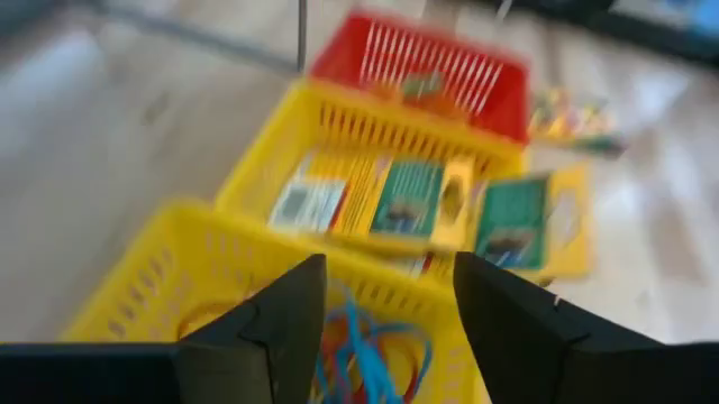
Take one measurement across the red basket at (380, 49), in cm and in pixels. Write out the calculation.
Actual size: about 15.3 cm
Opposite edges: (333, 40), (526, 102)
Apparent size = sqrt((526 - 333)^2 + (102 - 40)^2) = 203 px
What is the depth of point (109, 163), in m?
0.243
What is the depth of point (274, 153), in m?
0.215
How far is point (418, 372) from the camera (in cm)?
18.1
